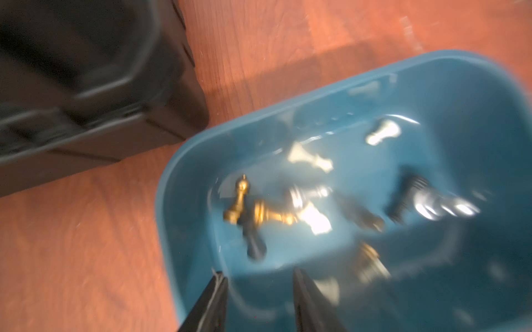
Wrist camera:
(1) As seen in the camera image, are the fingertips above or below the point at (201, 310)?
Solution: Above.
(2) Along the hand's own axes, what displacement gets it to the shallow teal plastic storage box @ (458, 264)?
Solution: Right 0.168 m, down 0.053 m and forward 0.044 m.
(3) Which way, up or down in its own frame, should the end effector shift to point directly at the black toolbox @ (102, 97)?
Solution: Up.
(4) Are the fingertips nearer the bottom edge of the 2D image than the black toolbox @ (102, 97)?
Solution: Yes.
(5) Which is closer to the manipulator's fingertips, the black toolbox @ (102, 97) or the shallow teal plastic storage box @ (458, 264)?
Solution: The black toolbox.
